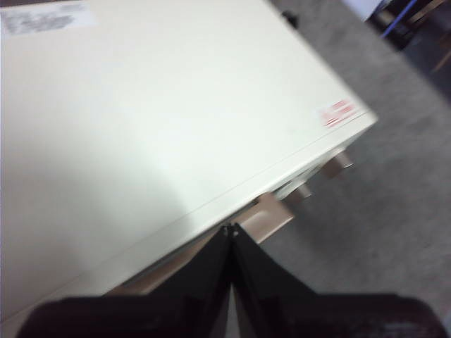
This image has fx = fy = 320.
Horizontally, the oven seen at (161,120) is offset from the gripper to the left.
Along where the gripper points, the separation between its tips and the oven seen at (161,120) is 11.7 cm.
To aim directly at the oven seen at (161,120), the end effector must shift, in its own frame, up.
